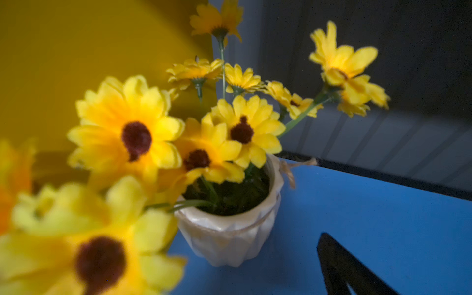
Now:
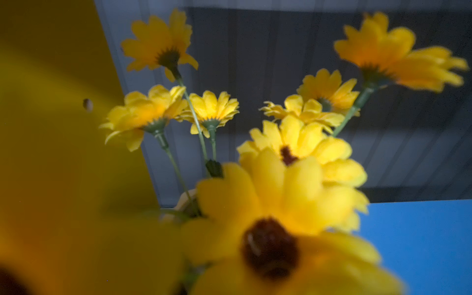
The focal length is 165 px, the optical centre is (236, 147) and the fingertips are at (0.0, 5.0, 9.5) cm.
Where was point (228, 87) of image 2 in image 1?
[289, 67]
